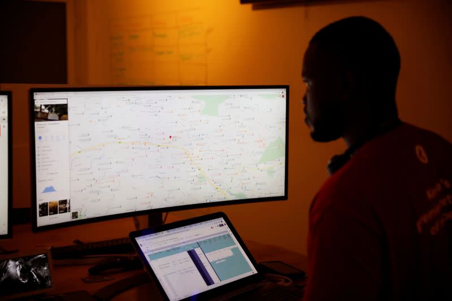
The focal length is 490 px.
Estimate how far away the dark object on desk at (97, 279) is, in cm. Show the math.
Edge pixels: (81, 279), (114, 279)
Physical span ≈ 9.2 cm
Apparent span = 114 - 81 = 33 px
Distance from the camera = focal length × physical span / apparent span = 490 × 9.2 / 33 = 136.6 cm
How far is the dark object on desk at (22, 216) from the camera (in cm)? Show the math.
Edge pixels: (11, 215), (31, 215)
Physical span ≈ 7.1 cm
Apparent span = 31 - 11 = 20 px
Distance from the camera = focal length × physical span / apparent span = 490 × 7.1 / 20 = 173.9 cm
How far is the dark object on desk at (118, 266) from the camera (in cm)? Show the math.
Edge pixels: (88, 269), (142, 263)
Physical span ≈ 16.1 cm
Apparent span = √((142 - 88)² + (269 - 263)²) = 54 px
Distance from the camera = focal length × physical span / apparent span = 490 × 16.1 / 54 = 146.1 cm
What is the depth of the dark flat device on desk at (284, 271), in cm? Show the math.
Edge pixels: (258, 263), (305, 274)
Physical span ≈ 14.2 cm
Apparent span = √((305 - 258)² + (274 - 263)²) = 48 px
Distance from the camera = focal length × physical span / apparent span = 490 × 14.2 / 48 = 145.0 cm
